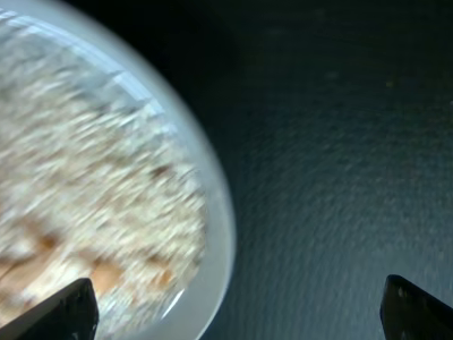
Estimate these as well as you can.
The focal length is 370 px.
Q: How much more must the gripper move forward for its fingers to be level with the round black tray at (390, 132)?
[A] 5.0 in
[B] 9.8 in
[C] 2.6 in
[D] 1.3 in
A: [C]
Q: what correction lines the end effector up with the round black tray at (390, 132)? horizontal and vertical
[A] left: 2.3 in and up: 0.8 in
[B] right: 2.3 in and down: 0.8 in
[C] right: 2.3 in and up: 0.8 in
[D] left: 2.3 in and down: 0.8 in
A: [C]
